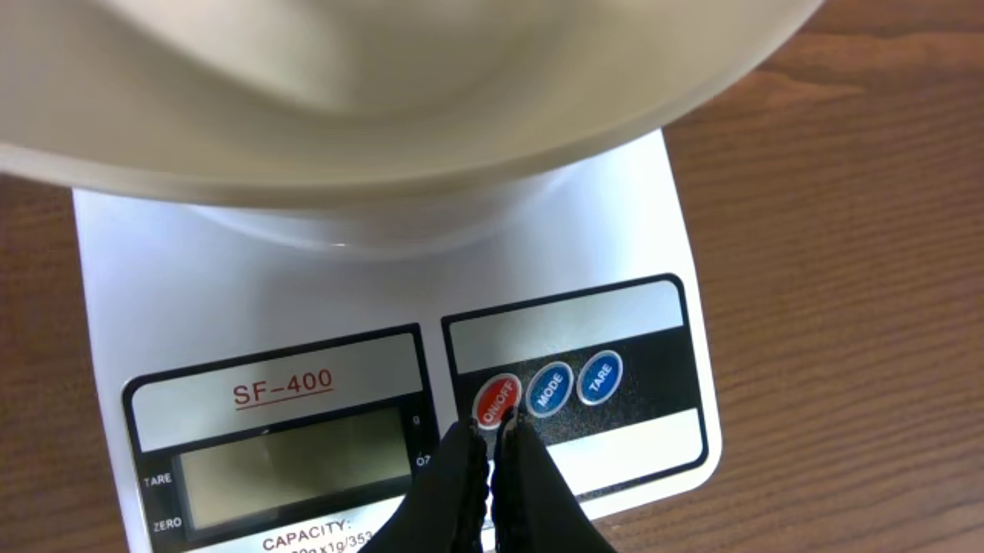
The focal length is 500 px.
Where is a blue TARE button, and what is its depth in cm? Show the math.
Pixel: (600, 378)
Endpoints: (586, 404), (612, 352)
Size in the image = sqrt((612 - 586)^2 + (404 - 352)^2) = 58 px
Actual size ≈ 1.6 cm
Distance from the camera = focal length * actual size / size in the image = 500 * 1.6 / 58 = 13.8 cm
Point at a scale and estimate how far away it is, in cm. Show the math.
Pixel: (292, 363)
Endpoints: (97, 382), (701, 322)
Size in the image = sqrt((701 - 97)^2 + (382 - 322)^2) = 607 px
Actual size ≈ 15.1 cm
Distance from the camera = focal length * actual size / size in the image = 500 * 15.1 / 607 = 12.4 cm
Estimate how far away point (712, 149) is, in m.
0.171
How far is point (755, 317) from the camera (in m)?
0.166
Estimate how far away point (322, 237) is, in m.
0.121
